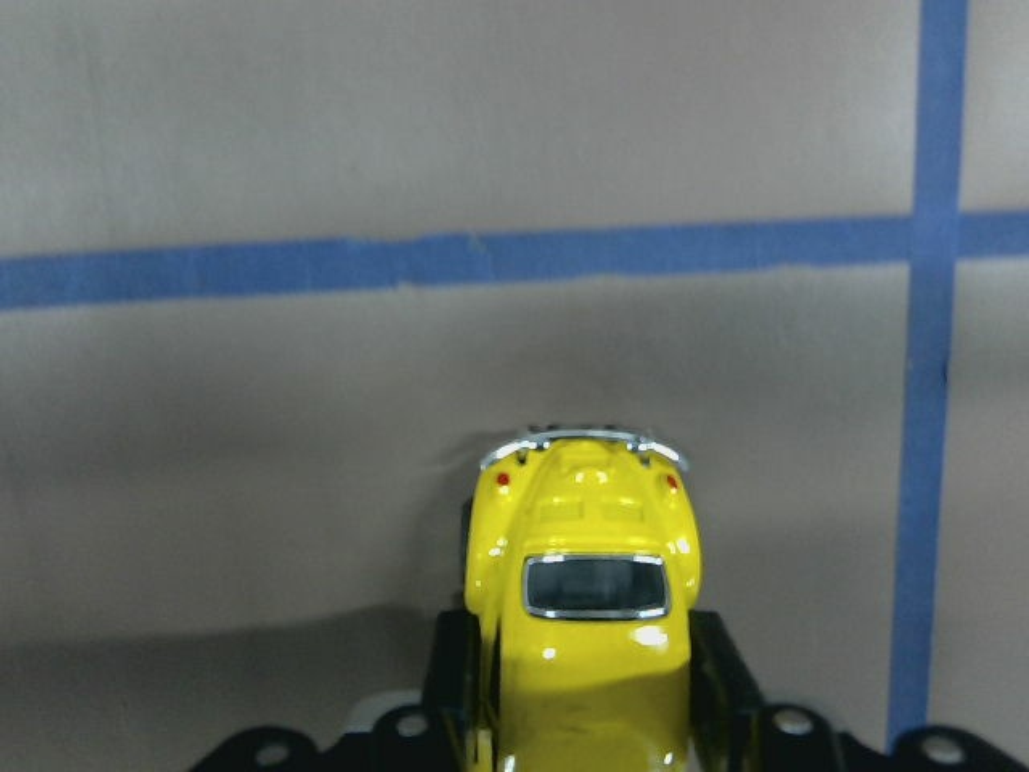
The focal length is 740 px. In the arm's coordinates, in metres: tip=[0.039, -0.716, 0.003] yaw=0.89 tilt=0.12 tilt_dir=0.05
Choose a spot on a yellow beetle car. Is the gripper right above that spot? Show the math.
Yellow beetle car: at (584, 547)
Going straight down, the gripper lands at: (576, 655)
Error right in the image ≈ -0.001 m
Error up in the image ≈ 0.031 m
Image right, in the arm's axes = (cos(yaw), sin(yaw)) = (cos(0.89), sin(0.89)) = (0.629, 0.777)
Image up, in the arm's axes = (-sin(yaw), cos(yaw)) = (-0.777, 0.629)
Move = error right × image right + error up × image up = -0.001 × (0.629, 0.777) + 0.031 × (-0.777, 0.629) = (-0.025, 0.019) m
Target = tip + move = (0.039, -0.716) + (-0.025, 0.019) = (0.014, -0.697) m
Length of the move = √((-0.025)² + 0.019²) = 0.031 m
Lined up (within 0.02 m)? 0.031 ≥ 0.02, so no
